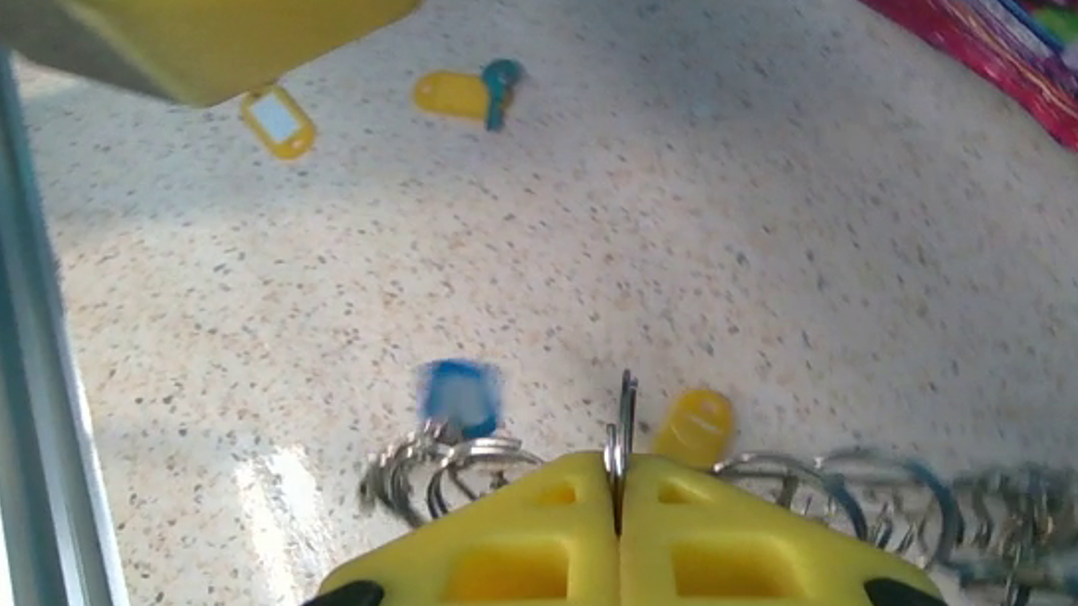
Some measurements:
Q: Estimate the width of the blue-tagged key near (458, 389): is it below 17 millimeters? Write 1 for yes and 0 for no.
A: 0
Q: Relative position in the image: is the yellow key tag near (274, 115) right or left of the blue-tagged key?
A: left
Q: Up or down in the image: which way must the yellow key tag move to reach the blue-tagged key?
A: down
